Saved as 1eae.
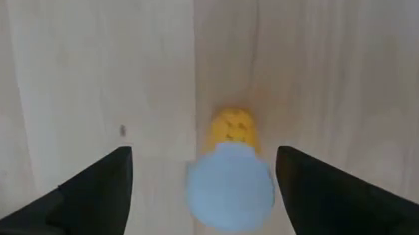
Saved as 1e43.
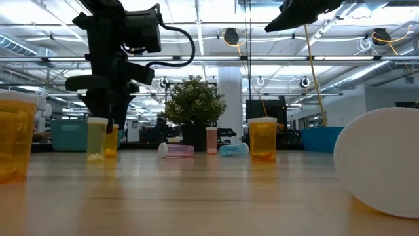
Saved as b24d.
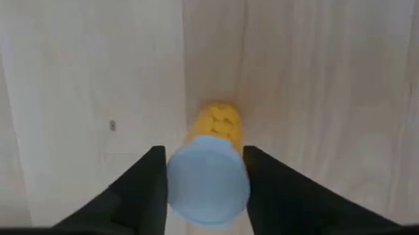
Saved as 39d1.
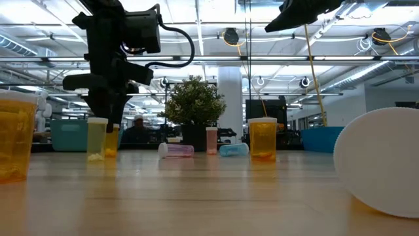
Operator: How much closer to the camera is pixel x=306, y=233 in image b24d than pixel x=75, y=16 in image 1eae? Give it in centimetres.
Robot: 8.0cm
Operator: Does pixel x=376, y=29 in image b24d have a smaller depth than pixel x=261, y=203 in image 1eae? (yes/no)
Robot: No
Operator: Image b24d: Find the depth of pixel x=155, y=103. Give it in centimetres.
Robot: 15.3cm
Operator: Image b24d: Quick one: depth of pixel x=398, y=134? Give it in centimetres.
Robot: 15.0cm
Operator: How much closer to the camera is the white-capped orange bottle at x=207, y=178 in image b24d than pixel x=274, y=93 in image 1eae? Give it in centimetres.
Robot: 5.5cm
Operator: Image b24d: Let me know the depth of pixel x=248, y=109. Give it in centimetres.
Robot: 15.2cm
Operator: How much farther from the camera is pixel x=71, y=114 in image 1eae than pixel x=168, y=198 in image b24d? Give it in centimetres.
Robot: 6.3cm
